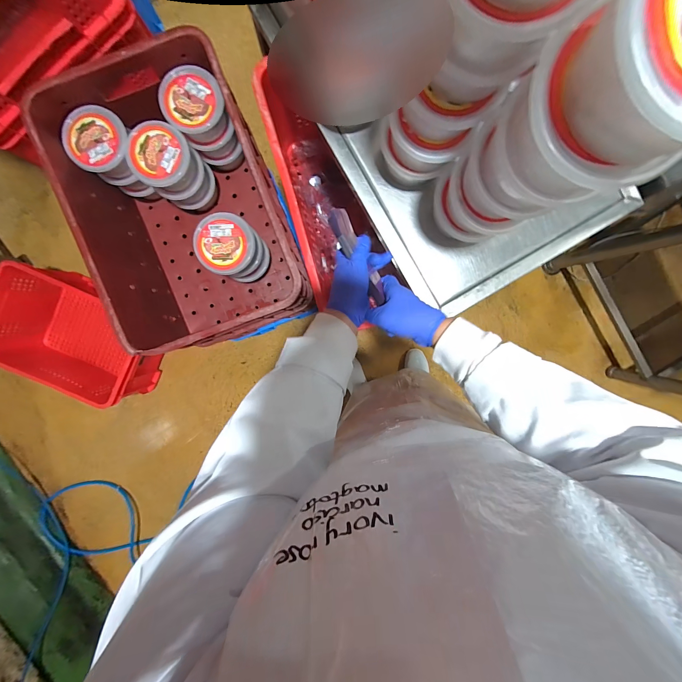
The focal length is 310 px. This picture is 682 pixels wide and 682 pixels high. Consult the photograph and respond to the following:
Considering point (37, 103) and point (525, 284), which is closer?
point (37, 103)

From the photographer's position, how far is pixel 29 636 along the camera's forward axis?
1.331 m

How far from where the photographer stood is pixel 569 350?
135.8 centimetres

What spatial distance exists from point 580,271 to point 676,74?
139.9 cm

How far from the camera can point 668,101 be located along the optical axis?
153 mm

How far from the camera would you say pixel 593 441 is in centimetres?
29.2

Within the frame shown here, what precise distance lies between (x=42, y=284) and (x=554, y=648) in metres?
1.663

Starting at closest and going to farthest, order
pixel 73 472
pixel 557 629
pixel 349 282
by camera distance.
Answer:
pixel 557 629
pixel 349 282
pixel 73 472

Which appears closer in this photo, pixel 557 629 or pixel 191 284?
pixel 557 629

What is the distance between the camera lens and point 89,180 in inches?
24.51

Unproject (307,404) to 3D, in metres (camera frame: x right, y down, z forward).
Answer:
(-0.038, 0.073, 0.353)

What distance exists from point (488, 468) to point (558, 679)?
13.7 centimetres

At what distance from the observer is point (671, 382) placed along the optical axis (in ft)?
3.687

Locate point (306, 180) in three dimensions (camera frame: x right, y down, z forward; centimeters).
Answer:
(-8.8, -41.6, 79.9)

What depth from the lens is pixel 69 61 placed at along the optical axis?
74.8 cm

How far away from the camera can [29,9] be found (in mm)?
650

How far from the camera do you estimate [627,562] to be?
0.495 ft

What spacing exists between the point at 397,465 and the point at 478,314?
3.953 feet

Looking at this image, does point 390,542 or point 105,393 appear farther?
point 105,393

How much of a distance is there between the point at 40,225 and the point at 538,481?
1792mm

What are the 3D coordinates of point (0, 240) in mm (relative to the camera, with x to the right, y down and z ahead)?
(-1388, -410, 1257)

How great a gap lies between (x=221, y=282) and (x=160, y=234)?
0.190 meters

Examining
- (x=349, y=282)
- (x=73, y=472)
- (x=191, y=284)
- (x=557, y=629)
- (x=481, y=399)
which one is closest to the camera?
(x=557, y=629)
